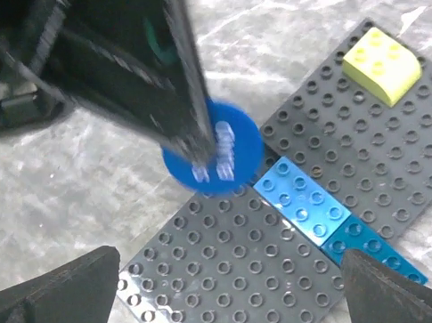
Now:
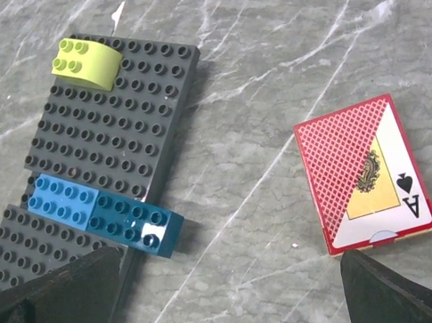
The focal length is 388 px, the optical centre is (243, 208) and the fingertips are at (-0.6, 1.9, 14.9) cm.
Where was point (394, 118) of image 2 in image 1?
out of view
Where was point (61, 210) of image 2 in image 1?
[300, 212]
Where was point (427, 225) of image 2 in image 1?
out of view
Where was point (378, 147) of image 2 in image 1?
out of view
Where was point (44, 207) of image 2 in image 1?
[280, 197]
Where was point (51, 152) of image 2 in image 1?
[296, 136]
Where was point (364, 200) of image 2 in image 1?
out of view
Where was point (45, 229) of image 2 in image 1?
[265, 215]
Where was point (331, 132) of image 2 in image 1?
out of view
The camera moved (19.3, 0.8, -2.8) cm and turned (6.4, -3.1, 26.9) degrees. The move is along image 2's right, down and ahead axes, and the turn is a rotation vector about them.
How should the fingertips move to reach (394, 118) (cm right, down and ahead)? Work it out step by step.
In image 1: out of view, so can't triangulate
Depth ≈ 24.1 cm
Right of the camera = (x - centre x) * depth / focal length = (394 - 243) * 24.1 / 388 = 9.4 cm
Down from the camera = (y - centre y) * depth / focal length = (118 - 208) * 24.1 / 388 = -5.6 cm
From the fingertips = (right, down, depth) - fingertips = (9.4, -5.6, 24.1) - (-0.6, 1.9, 14.9) = (10.0, -7.5, 9.2) cm
If I closed now, would that point be between the fingertips? no
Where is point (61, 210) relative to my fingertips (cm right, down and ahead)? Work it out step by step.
In image 1: (300, 212)
Lens distortion: small
Without the rotation = (300, 212) rotated by (-6.4, 3.1, -26.9) degrees = (327, 223)
Disparity in x = 327 - 61 = 266 px
Pixels from centre = 327 - 243 = 84 px
Depth = (focal length * move right - pixels from centre * move ahead) / disparity = (388 * 19.3 - 84 * (-2.8)) / 266 = (7488.4 - (-235.2)) / 266 = 7723.6 / 266 = 29.0 cm
Right of the camera = (x - centre x) * depth / focal length = (61 - 243) * 29.0 / 388 = -13.6 cm
Down from the camera = (y - centre y) * depth / focal length = (210 - 208) * 29.0 / 388 = 0.1 cm
From the fingertips = (right, down, depth) - fingertips = (-13.6, 0.1, 29.0) - (-0.6, 1.9, 14.9) = (-13.0, -1.8, 14.1) cm
If I closed now, would that point be between the fingertips? no
